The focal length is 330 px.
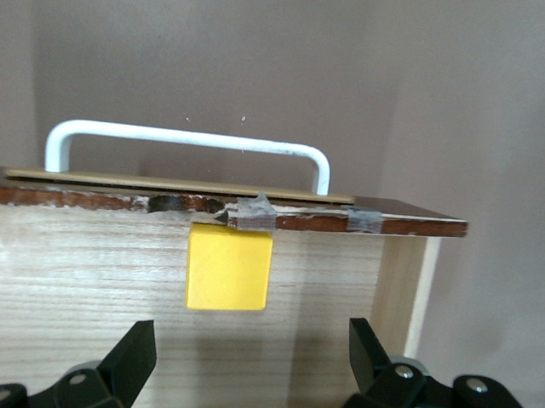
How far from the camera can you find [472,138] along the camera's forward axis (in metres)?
0.38

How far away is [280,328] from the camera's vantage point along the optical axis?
0.25 m

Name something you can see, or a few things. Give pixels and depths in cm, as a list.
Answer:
- block (231,266): 18.6 cm
- handle (188,140): 18.8 cm

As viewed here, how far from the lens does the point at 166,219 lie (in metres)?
0.22

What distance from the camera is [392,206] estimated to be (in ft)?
0.73

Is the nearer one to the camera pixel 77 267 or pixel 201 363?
pixel 77 267

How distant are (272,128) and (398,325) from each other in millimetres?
215

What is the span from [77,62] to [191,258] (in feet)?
0.76

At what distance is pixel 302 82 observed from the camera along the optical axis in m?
0.33

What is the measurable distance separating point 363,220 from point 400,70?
0.24 meters

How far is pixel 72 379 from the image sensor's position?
4.00 inches

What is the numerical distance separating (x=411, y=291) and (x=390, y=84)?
22.7 centimetres

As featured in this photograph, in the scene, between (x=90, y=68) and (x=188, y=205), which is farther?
(x=90, y=68)

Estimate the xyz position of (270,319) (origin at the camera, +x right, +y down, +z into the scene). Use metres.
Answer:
(-0.003, 0.086, 0.249)

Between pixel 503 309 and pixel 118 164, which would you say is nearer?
pixel 118 164

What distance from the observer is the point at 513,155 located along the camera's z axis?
39.8 cm

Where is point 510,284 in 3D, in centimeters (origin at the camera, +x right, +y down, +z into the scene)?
(32.6, 10.9, 45.1)

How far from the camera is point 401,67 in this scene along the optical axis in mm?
345
